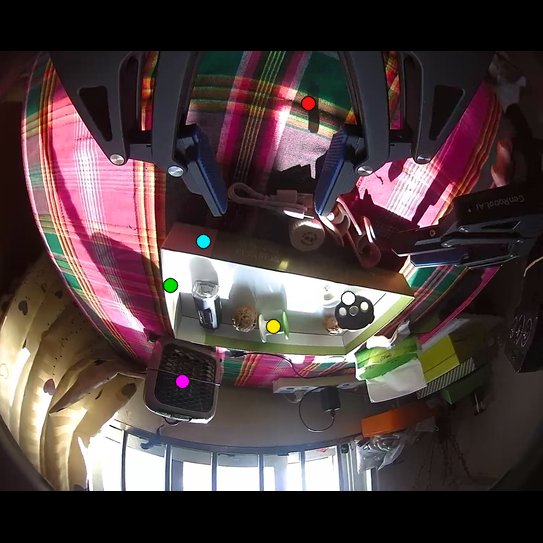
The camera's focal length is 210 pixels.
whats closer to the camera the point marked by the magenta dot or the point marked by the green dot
point marked by the green dot

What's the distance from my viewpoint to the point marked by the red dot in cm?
10.1

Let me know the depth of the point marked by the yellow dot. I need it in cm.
22.7

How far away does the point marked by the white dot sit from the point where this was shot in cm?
22.5

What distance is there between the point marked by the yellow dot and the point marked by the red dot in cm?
21.3

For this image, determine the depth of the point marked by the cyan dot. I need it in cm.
14.6

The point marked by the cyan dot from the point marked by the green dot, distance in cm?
5.8

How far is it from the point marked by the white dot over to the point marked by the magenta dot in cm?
25.8

